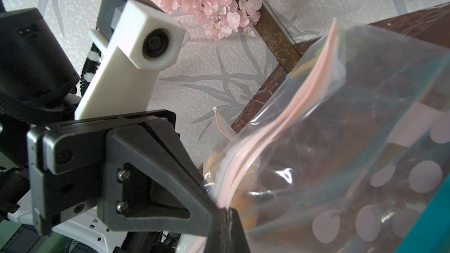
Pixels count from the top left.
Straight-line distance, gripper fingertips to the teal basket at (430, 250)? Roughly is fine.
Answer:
About 14 centimetres from the teal basket at (430, 250).
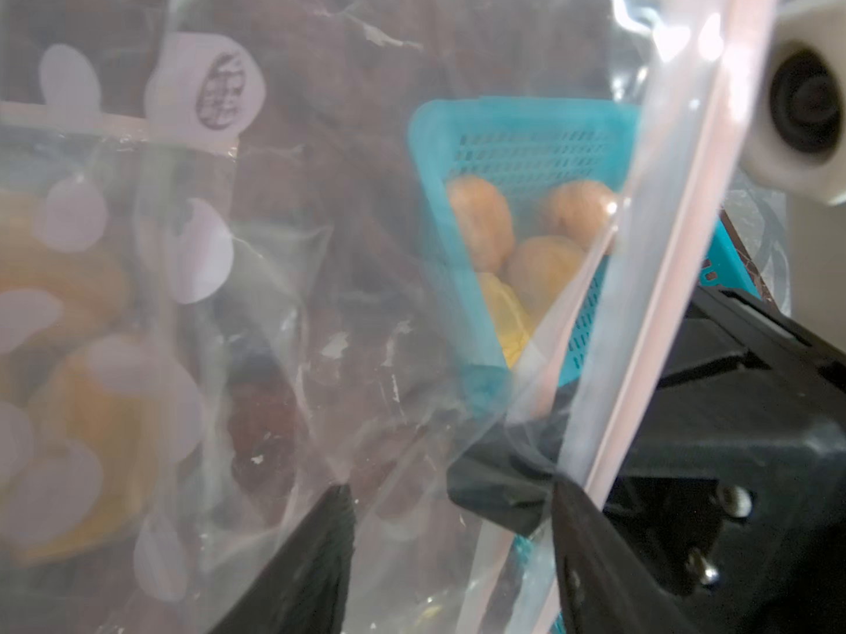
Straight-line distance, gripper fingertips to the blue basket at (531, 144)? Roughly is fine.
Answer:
About 27 centimetres from the blue basket at (531, 144).
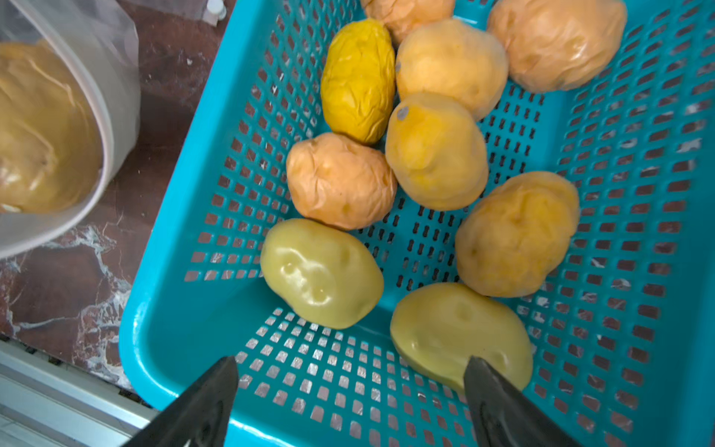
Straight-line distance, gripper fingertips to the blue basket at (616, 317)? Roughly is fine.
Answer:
About 15 centimetres from the blue basket at (616, 317).
